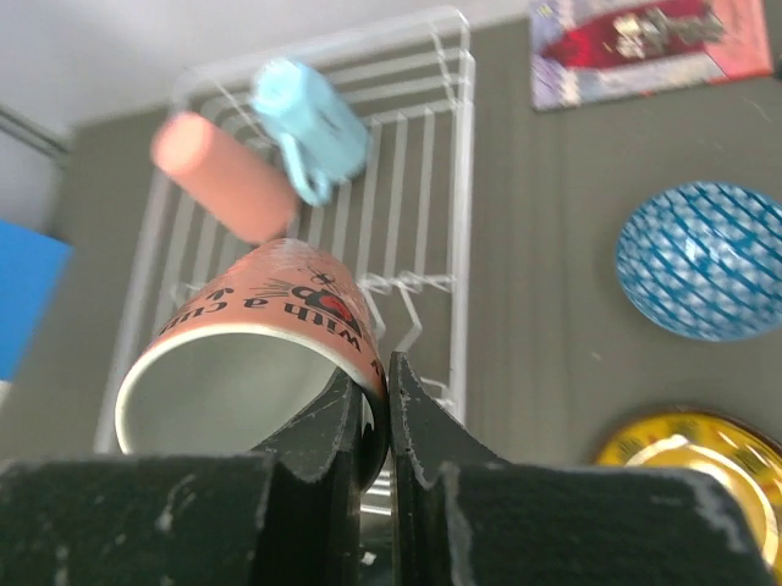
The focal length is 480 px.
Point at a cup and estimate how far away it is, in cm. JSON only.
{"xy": [224, 176], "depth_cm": 44.0}
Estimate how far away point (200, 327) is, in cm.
10.8
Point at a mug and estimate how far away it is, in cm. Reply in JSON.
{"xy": [321, 139], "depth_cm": 45.3}
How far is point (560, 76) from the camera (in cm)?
47.5
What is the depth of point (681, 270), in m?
0.38
